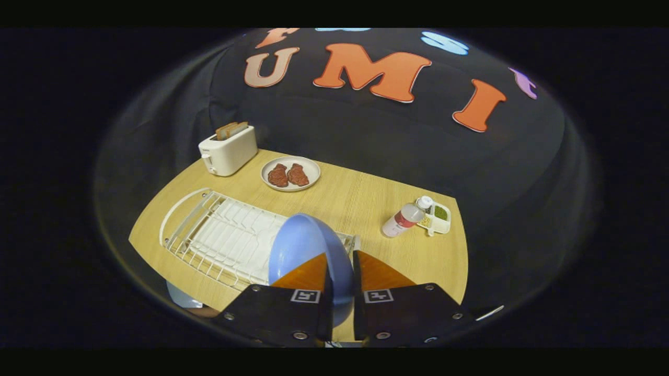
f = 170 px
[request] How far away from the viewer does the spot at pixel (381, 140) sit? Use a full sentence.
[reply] The distance from the camera to the spot at pixel (381, 140) is 20.7 in.
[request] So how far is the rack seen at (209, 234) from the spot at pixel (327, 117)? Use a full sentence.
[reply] The distance from the rack seen at (209, 234) to the spot at pixel (327, 117) is 20.7 in.
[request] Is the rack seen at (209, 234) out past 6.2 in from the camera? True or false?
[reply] True.
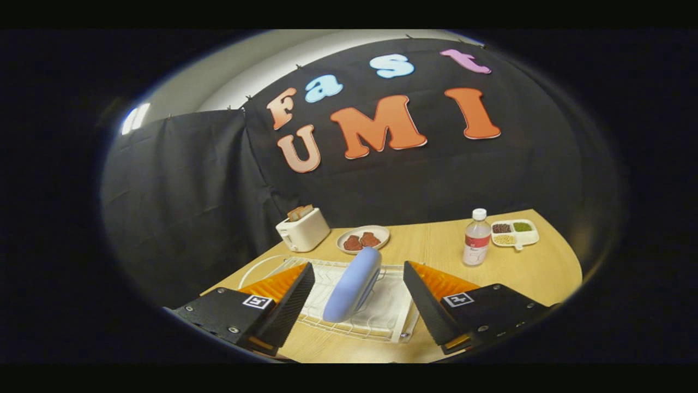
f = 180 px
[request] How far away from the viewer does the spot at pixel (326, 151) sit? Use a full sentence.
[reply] The distance from the camera to the spot at pixel (326, 151) is 27.0 in.
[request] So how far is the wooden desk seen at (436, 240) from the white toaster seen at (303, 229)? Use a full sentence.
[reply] The distance from the wooden desk seen at (436, 240) to the white toaster seen at (303, 229) is 17.7 in.
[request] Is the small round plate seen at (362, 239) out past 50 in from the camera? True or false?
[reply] False.
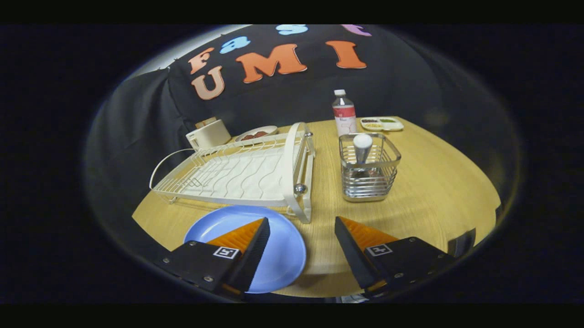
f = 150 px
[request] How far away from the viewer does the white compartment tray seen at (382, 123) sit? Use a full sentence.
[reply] The distance from the camera to the white compartment tray seen at (382, 123) is 18.1 in.
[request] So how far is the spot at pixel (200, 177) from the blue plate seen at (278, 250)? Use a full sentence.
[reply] The distance from the spot at pixel (200, 177) to the blue plate seen at (278, 250) is 15.3 in.
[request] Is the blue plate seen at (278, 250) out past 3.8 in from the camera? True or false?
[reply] True.
